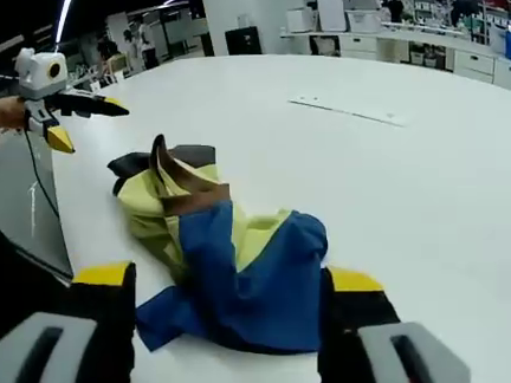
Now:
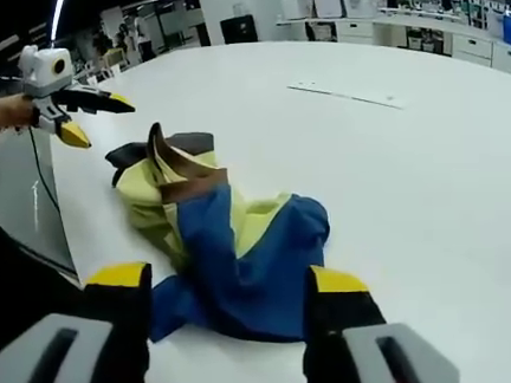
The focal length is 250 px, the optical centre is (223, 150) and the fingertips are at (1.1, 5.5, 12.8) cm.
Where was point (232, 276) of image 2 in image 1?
[231, 290]
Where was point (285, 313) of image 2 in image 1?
[284, 326]
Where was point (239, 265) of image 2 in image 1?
[239, 279]
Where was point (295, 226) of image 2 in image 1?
[294, 242]
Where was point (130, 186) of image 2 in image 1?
[132, 196]
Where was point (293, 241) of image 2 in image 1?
[292, 256]
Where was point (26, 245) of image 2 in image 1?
[25, 249]
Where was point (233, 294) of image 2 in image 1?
[232, 307]
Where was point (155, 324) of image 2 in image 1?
[152, 332]
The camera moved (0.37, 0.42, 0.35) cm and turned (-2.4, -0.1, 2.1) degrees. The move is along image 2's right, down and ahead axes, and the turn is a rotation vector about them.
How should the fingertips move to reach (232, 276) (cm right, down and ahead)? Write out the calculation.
Same point in image 1: (231, 290)
Lens distortion: too large to triangulate
Estimated depth ≈ 16.1 cm
Right of the camera ≈ 0.6 cm
Down from the camera ≈ 8.9 cm
From the fingertips = (right, down, depth) - fingertips = (0.6, 8.9, 16.1) - (1.1, 5.5, 12.8) = (-0.5, 3.4, 3.3) cm
Between the fingers? no
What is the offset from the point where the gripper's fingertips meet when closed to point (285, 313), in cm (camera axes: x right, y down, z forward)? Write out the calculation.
Same point in image 1: (284, 326)
Lens distortion: too large to triangulate
Estimated depth ≈ 16.0 cm
Right of the camera ≈ 4.9 cm
Down from the camera ≈ 12.7 cm
From the fingertips = (right, down, depth) - fingertips = (4.9, 12.7, 16.0) - (1.1, 5.5, 12.8) = (3.8, 7.2, 3.2) cm
Between the fingers? no
